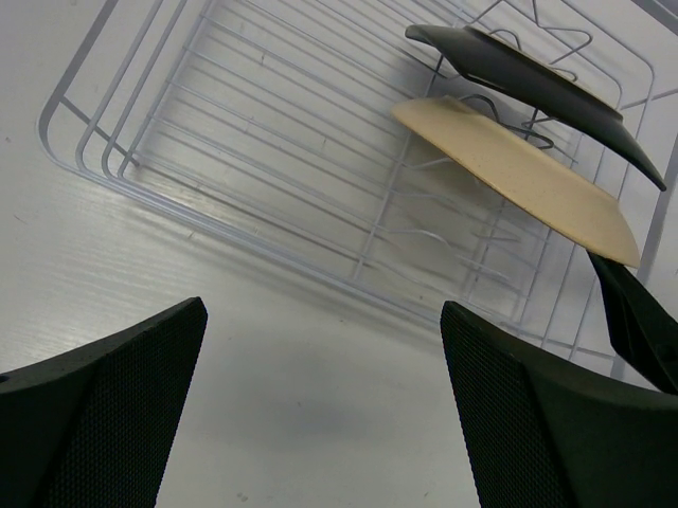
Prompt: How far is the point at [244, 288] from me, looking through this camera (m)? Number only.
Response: 0.331

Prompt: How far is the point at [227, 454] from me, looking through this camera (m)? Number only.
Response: 0.324

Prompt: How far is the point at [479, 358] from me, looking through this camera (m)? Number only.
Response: 0.109

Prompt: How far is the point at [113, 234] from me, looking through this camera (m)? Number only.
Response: 0.306

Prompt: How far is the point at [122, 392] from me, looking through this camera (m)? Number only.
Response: 0.094

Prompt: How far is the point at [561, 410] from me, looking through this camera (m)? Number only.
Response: 0.069

